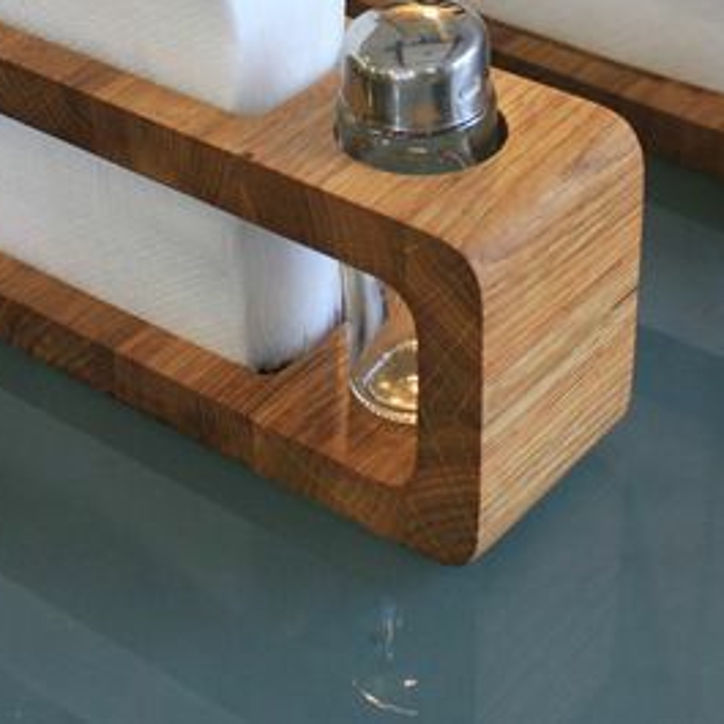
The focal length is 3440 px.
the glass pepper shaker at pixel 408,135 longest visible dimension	86 mm
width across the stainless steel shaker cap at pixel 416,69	31 mm
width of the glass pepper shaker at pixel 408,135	32 mm
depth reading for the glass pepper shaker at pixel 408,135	712 mm
